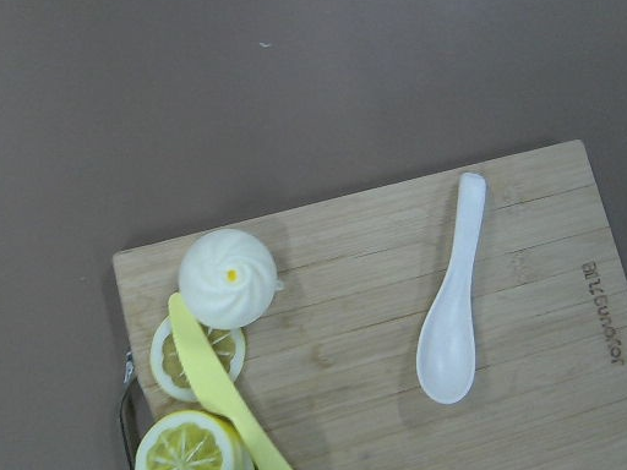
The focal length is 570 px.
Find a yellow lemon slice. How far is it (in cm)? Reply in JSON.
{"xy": [192, 452], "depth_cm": 32.9}
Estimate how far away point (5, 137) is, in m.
0.38
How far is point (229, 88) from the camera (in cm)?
39.5
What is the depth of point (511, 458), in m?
0.36
